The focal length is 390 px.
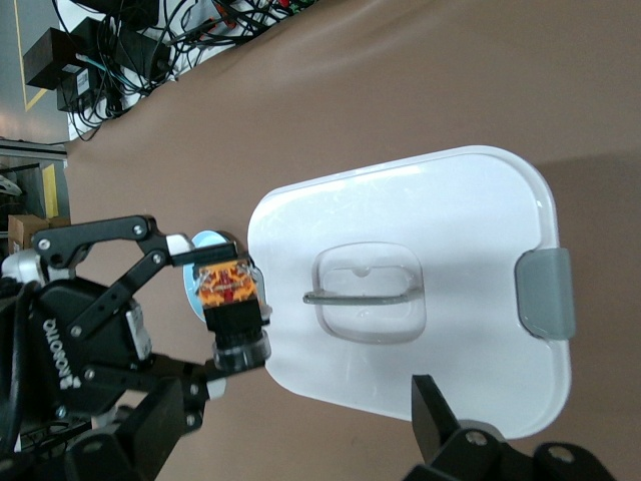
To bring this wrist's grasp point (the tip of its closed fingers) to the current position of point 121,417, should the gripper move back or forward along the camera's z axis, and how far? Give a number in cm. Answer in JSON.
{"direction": "forward", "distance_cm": 4.0}

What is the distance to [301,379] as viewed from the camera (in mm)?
439

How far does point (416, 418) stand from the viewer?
5.60 inches

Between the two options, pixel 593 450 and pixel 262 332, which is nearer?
pixel 262 332

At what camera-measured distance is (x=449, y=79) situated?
18.40 inches

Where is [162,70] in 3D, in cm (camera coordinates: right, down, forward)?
(-35.1, -37.6, 84.3)

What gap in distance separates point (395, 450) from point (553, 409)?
1.053 feet

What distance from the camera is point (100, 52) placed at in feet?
3.06

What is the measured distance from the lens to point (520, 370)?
293 mm

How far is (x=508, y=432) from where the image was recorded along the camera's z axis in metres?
0.30

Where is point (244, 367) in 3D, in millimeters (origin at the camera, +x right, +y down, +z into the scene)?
(-46, 74, 230)

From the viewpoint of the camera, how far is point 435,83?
0.48 m

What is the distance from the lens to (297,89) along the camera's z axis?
0.62m

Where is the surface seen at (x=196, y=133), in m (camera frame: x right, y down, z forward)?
(-0.258, -0.222, 0.790)

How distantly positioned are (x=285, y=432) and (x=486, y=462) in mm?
659

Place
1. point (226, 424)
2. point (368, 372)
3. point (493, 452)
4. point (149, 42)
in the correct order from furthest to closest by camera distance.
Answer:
point (149, 42), point (226, 424), point (368, 372), point (493, 452)

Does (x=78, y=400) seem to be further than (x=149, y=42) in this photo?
No

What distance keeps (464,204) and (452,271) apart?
0.06 meters

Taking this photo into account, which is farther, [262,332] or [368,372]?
[368,372]

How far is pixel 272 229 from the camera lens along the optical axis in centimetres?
45.2

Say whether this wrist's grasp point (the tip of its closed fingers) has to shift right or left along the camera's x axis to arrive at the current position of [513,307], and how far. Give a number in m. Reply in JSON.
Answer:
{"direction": "right", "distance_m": 0.156}

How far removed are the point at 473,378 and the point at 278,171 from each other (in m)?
0.45

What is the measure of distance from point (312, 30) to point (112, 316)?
528 mm

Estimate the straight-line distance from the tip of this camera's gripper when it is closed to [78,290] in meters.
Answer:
0.15

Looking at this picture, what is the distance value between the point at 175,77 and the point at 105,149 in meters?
0.38

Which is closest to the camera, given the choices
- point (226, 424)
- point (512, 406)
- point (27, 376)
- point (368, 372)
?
point (27, 376)

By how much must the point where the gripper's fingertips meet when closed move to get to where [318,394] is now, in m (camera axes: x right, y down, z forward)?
(0.006, 0.108, 0.262)
